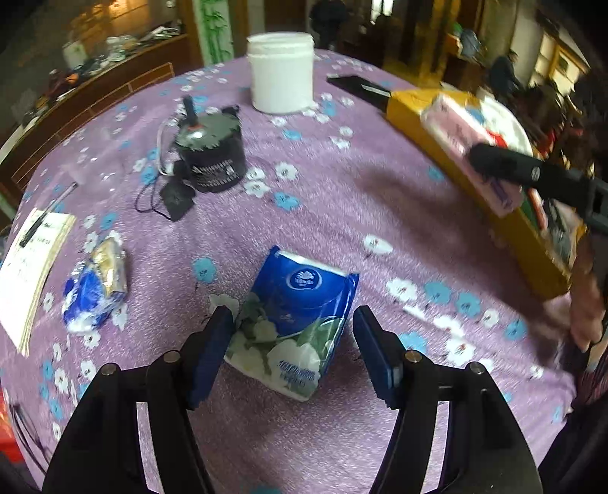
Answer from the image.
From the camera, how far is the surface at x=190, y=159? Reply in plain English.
The camera is separated from the surface at x=190, y=159 by 6.5in.
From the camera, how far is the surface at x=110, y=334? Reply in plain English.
The camera is separated from the surface at x=110, y=334 by 5.2in.
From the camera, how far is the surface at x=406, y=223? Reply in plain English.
The camera is separated from the surface at x=406, y=223 by 6.9in.
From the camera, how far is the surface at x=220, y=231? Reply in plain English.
The camera is separated from the surface at x=220, y=231 by 6.8in.
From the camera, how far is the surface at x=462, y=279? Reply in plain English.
The camera is separated from the surface at x=462, y=279 by 5.9in.
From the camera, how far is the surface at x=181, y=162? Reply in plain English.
The camera is separated from the surface at x=181, y=162 by 7.3in.
